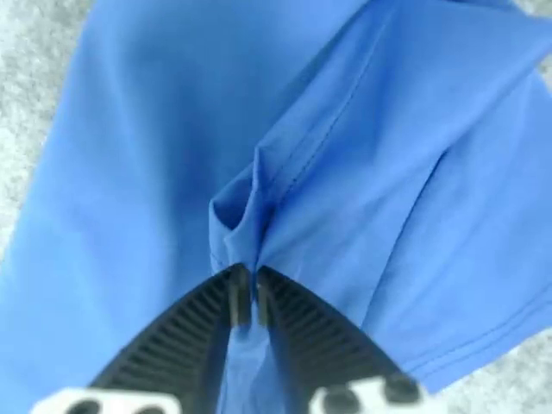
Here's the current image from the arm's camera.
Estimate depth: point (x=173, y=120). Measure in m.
I'd say 0.134 metres.

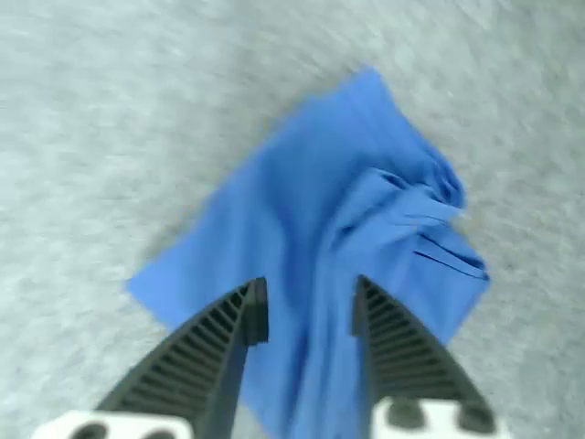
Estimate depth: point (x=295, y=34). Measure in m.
I'd say 0.261 metres.

